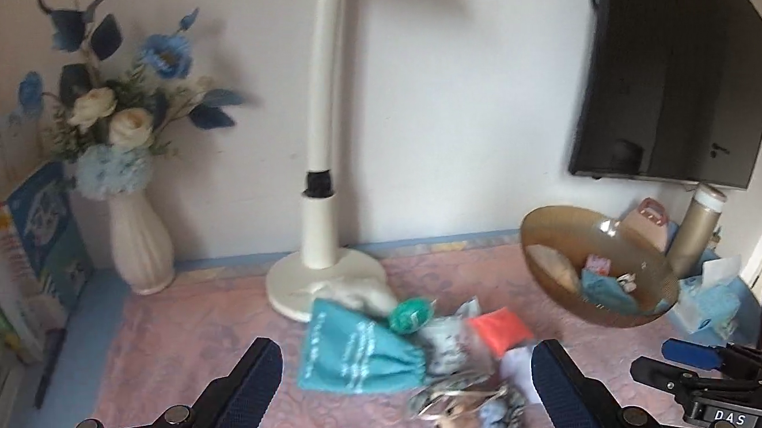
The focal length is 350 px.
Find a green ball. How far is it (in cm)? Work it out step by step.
Position in the image: (410, 314)
Opposite edges: (392, 330), (428, 300)
Apparent size = √((428 − 392)² + (330 − 300)²) = 47 px
True size ≈ 4.2 cm
Depth = focal length × true size ÷ apparent size = 350 × 4.2 ÷ 47 = 31.3 cm
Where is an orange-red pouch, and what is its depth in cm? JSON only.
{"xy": [500, 329], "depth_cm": 32.9}
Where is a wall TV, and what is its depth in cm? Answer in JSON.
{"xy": [673, 52], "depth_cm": 39.8}
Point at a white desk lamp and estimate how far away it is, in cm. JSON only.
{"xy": [324, 138], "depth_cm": 39.7}
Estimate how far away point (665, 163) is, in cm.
53.6
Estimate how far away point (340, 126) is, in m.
0.450
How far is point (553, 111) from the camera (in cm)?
52.9
